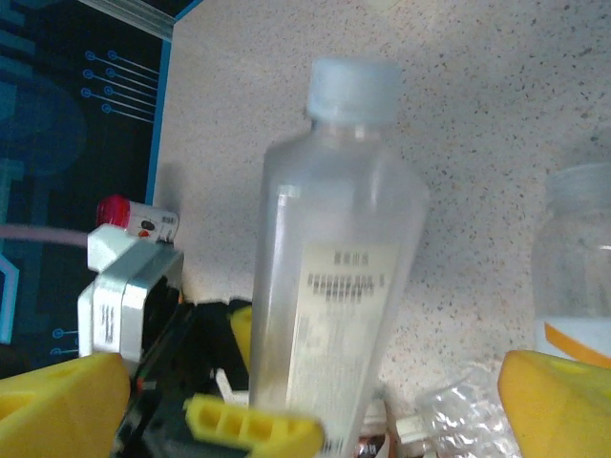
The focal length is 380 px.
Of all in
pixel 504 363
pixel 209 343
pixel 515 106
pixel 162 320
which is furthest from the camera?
pixel 515 106

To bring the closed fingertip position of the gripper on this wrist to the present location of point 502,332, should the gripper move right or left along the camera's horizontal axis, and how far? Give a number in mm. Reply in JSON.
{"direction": "right", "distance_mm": 141}

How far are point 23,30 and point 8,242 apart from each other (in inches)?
14.74

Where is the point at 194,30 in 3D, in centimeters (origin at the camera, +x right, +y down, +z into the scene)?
(-21.0, -37.9, 69.2)

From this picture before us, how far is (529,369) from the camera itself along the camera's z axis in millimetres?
81

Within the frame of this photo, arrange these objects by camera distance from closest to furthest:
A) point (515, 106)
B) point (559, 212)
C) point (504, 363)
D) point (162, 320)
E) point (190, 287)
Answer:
1. point (504, 363)
2. point (162, 320)
3. point (559, 212)
4. point (515, 106)
5. point (190, 287)

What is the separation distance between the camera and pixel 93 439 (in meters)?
0.08

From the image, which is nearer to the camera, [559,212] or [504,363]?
[504,363]

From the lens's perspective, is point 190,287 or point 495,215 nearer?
point 495,215

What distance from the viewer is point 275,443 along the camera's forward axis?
0.525 ft

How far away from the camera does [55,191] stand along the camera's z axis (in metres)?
0.69

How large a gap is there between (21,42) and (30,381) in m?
0.81

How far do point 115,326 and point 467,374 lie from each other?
249mm

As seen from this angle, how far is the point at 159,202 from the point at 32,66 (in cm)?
32.0

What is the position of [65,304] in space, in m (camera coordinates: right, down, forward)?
(-0.461, 0.137, 0.706)

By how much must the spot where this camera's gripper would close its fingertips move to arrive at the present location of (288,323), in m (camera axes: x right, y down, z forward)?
(-0.008, -0.004, 0.034)

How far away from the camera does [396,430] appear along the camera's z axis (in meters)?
0.32

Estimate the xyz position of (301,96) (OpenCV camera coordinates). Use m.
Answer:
(-0.007, -0.166, 0.455)

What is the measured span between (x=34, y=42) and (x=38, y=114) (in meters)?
0.13

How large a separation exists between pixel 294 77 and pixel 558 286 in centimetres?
36.9

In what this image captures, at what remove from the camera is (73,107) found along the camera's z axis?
704mm

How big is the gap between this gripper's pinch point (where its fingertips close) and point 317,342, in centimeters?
3.6

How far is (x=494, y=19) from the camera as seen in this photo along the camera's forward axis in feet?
0.97

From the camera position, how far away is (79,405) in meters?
0.08

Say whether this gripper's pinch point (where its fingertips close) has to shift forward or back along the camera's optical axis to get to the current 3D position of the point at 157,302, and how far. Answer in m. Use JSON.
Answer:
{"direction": "forward", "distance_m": 0.079}

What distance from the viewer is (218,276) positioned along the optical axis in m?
0.55

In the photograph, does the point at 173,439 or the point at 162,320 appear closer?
the point at 173,439
